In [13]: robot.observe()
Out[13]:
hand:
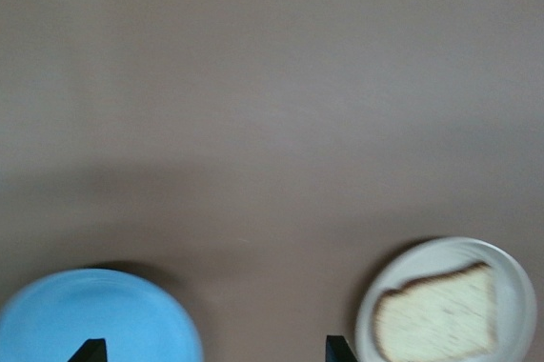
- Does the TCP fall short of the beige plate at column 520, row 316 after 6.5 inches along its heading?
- yes
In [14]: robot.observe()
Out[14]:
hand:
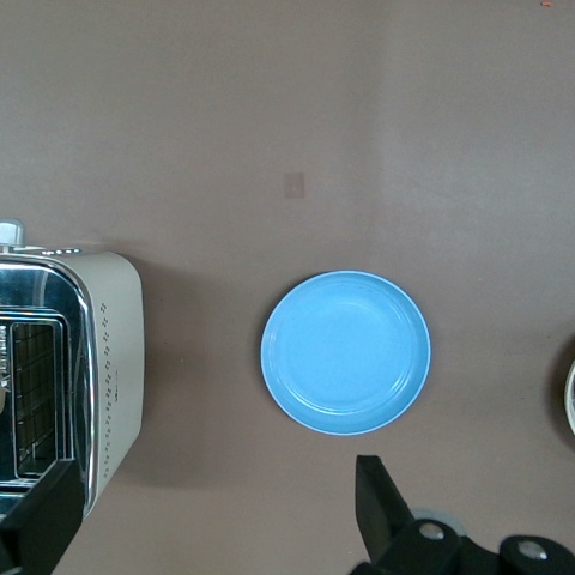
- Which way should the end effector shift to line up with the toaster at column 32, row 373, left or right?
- I'm going with left.
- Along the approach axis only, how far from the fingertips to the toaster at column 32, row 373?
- The toaster at column 32, row 373: 9.5 inches.
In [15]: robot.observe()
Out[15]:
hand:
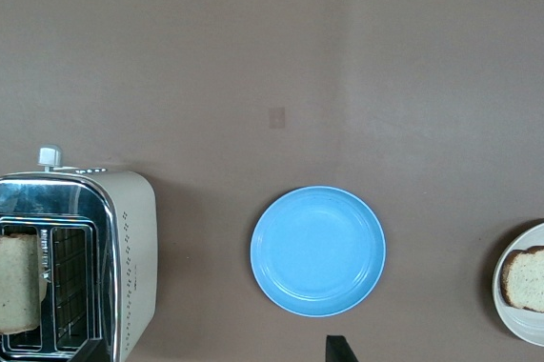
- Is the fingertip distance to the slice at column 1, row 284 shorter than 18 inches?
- yes
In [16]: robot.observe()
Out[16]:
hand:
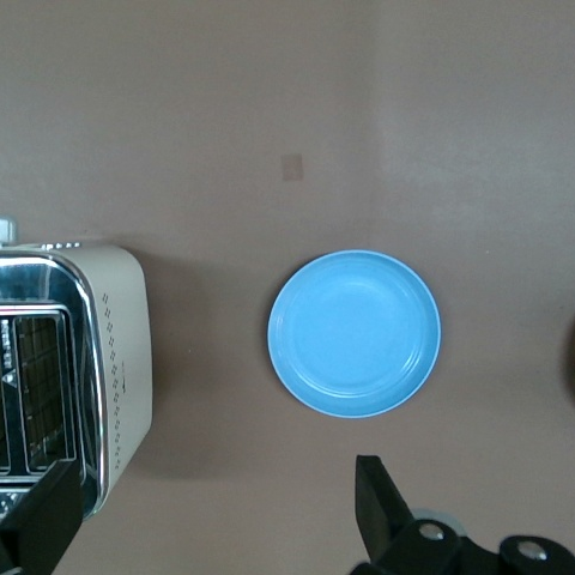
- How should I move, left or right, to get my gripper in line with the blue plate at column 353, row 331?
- The answer is right.
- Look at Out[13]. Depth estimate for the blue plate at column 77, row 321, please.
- I'd estimate 14.7 inches.
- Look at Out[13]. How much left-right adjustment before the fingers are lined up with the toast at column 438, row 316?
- It comes to 9.0 inches right.
